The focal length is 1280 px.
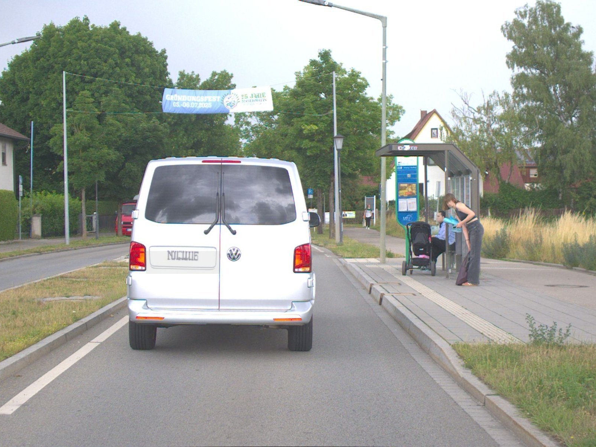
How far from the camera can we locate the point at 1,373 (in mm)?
10446

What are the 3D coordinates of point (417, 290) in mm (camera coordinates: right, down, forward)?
(1975, 1095, 21090)

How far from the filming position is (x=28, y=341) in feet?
41.6

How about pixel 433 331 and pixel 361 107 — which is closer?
pixel 433 331

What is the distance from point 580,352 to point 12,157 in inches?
2554

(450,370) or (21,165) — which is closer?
(450,370)

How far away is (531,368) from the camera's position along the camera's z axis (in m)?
10.6

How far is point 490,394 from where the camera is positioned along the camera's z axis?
9.77 meters

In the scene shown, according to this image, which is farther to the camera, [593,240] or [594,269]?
[593,240]

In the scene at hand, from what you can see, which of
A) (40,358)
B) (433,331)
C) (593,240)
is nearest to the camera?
(40,358)

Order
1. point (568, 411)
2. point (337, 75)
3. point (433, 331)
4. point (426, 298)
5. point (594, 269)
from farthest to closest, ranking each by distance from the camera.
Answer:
point (337, 75)
point (594, 269)
point (426, 298)
point (433, 331)
point (568, 411)

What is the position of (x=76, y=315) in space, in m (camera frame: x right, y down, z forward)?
(-2.73, 1.13, 15.70)

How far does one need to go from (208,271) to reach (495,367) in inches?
113

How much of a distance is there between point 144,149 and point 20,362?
49.3m

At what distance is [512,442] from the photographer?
8.24m

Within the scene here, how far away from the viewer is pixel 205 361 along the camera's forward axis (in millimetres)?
12257

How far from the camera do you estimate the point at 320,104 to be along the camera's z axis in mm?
54439

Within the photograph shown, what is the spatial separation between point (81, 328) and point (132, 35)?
6669 cm

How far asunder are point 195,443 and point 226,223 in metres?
4.04

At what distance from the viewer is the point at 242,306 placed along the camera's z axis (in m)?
11.9

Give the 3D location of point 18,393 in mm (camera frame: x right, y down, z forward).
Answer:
(-2214, 1336, 10071)

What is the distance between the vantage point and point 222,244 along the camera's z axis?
39.1ft

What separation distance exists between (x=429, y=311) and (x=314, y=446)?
896 centimetres
